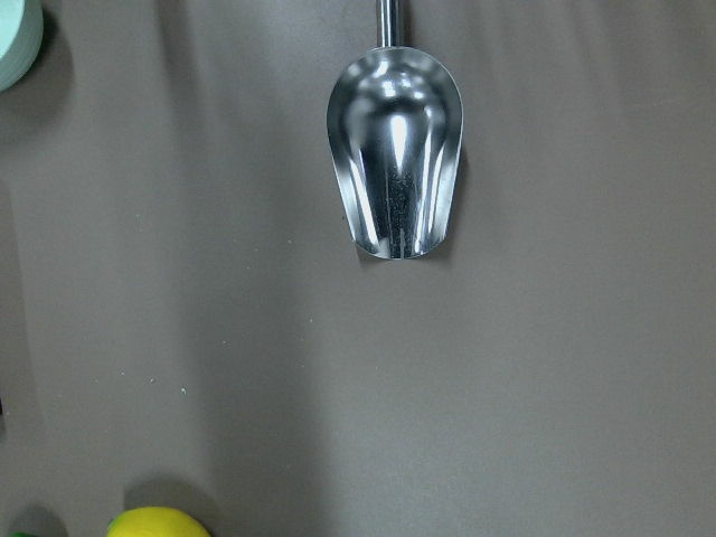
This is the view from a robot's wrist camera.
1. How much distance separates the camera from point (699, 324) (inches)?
15in
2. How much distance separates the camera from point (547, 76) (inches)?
16in
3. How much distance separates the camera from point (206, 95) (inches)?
16in
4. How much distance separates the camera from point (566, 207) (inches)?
15in
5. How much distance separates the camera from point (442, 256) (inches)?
16in
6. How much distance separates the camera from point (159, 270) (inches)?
16in
